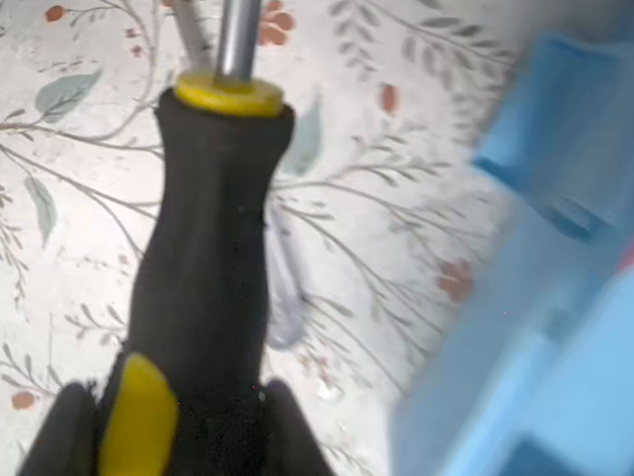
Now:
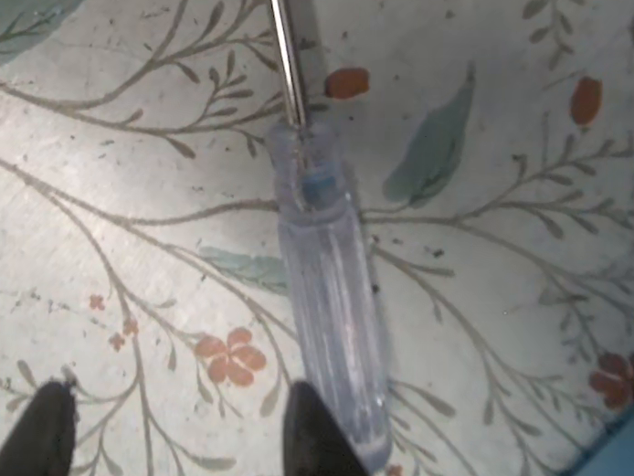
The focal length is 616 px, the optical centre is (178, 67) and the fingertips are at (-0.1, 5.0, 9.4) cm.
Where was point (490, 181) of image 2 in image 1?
[342, 154]
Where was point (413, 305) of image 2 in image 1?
[312, 241]
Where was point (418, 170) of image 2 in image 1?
[298, 153]
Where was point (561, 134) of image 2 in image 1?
[378, 120]
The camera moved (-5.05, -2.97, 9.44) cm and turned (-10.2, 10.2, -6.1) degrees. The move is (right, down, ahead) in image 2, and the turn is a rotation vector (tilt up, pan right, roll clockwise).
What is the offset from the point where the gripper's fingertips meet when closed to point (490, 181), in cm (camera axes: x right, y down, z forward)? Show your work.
Match in image 1: (342, 154)
Lens distortion: small
With the camera's turn undone = (342, 154) rotated by (10.2, -10.2, 6.1) degrees = (224, 53)
Parallax in x = 224 - 490 = -266 px
Pixels from centre = 224 - 178 = 46 px
Depth = (focal length * move right - pixels from centre * move ahead) / parallax = (616 * (-5.05) - 46 * 9.44) / (-266) = (-3110.8 - 434.24) / (-266) = -3545.04 / (-266) = 13.3 cm
Right of the camera ~ 6.8 cm
Down from the camera ~ 2.3 cm
Offset = (right, down, depth) - fingertips = (6.8, 2.3, 13.3) - (-0.1, 5.0, 9.4) = (6.9, -2.7, 3.9) cm
Would closing now pinch that exact spot? no
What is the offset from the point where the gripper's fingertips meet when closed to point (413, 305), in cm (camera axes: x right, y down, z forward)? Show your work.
Match in image 1: (312, 241)
Lens distortion: small
With the camera's turn undone = (312, 241) rotated by (10.2, -10.2, 6.1) degrees = (185, 132)
Parallax in x = 185 - 413 = -228 px
Pixels from centre = 185 - 178 = 7 px
Depth = (focal length * move right - pixels from centre * move ahead) / parallax = (616 * (-5.05) - 7 * 9.44) / (-228) = (-3110.8 - 66.08) / (-228) = -3176.88 / (-228) = 13.9 cm
Right of the camera ~ 5.3 cm
Down from the camera ~ 5.0 cm
Offset = (right, down, depth) - fingertips = (5.3, 5.0, 13.9) - (-0.1, 5.0, 9.4) = (5.4, 0.0, 4.5) cm
Would closing now pinch that exact spot? no
